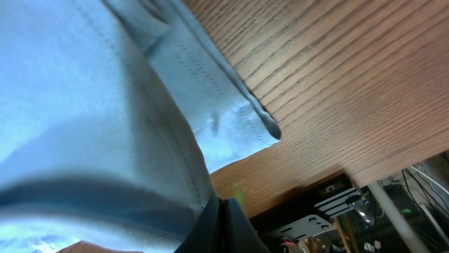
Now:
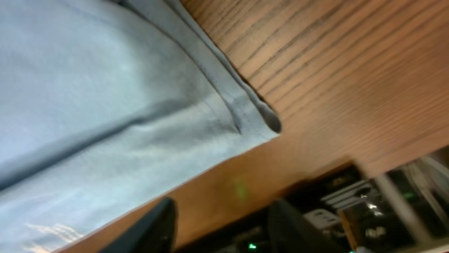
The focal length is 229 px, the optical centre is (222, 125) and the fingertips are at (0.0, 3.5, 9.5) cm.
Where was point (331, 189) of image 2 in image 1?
[323, 196]
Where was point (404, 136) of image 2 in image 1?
[389, 147]
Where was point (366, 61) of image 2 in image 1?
[350, 80]
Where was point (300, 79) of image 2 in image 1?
[294, 94]
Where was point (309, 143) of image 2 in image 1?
[303, 151]
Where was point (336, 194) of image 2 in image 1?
[328, 201]
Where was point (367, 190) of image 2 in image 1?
[357, 197]
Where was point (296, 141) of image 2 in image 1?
[291, 149]
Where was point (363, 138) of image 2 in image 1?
[352, 149]
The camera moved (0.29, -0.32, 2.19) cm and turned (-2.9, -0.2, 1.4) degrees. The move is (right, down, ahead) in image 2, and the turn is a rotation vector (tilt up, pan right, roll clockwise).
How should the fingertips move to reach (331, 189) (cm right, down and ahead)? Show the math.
Match in image 1: (323, 196)
Lens distortion: small
With the camera's turn undone = (323, 196) rotated by (2.9, 0.2, -1.4) degrees = (324, 181)
Parallax in y = 181 - 189 = -8 px, too small to triangulate
Depth ≈ 24.6 cm
Right of the camera = (x - centre x) × depth / focal length = (331 - 222) × 24.6 / 229 = 11.7 cm
Down from the camera = (y - centre y) × depth / focal length = (189 - 125) × 24.6 / 229 = 6.9 cm
Offset = (right, down, depth) - fingertips = (11.7, 6.9, 24.6) - (0.0, 3.5, 9.5) = (11.7, 3.4, 15.1) cm
Is that point where the fingertips would close? no
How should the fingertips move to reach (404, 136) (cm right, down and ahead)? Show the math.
Match in image 1: (389, 147)
Lens distortion: small
With the camera's turn undone = (389, 147) rotated by (2.9, 0.2, -1.4) degrees = (390, 131)
Parallax in x = 390 - 404 = -14 px
Pixels from centre = 390 - 222 = 168 px
Depth = (focal length × move right - pixels from centre × move ahead) / parallax = (229 × 0.29 - 168 × 2.19) / (-14) = (66.41 - 367.92) / (-14) = -301.51 / (-14) = 21.5 cm
Right of the camera ≈ 17.3 cm
Down from the camera ≈ 1.1 cm
Offset = (right, down, depth) - fingertips = (17.3, 1.1, 21.5) - (0.0, 3.5, 9.5) = (17.3, -2.4, 12.0) cm
Is that point where the fingertips would close? no
